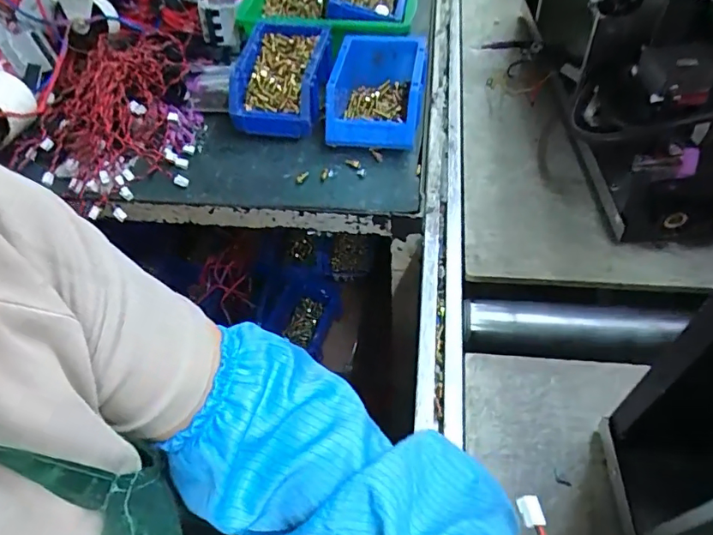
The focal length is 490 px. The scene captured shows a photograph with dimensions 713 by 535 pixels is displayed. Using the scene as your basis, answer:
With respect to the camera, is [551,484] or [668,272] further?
[668,272]

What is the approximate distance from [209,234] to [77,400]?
2.507 ft

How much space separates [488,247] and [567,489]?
0.248 meters

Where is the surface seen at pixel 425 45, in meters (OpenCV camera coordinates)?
(0.090, -0.290, 0.642)

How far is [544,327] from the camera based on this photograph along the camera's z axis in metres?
0.502

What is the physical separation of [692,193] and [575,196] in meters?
0.134

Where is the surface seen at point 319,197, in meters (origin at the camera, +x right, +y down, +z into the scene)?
(-0.043, -0.080, 0.565)

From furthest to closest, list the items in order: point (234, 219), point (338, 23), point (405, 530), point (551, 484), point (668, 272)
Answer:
point (338, 23), point (234, 219), point (668, 272), point (551, 484), point (405, 530)

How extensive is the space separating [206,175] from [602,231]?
1.508 feet

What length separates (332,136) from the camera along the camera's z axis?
0.584 metres

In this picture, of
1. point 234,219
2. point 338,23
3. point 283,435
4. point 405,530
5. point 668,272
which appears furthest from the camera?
point 338,23

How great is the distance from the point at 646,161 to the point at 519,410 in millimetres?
346

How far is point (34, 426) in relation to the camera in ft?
0.601

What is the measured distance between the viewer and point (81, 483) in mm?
196

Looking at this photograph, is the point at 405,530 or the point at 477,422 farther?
the point at 477,422

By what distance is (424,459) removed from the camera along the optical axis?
0.305 meters

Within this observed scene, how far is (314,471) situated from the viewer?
11.23 inches

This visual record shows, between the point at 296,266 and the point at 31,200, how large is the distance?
770mm

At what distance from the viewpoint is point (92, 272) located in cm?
22.4

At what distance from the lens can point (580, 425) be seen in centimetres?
41.4

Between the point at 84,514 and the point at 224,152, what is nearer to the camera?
the point at 84,514

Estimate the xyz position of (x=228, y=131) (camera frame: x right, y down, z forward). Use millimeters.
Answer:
(-169, -179, 649)

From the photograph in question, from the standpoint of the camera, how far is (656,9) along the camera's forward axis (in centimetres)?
55.2
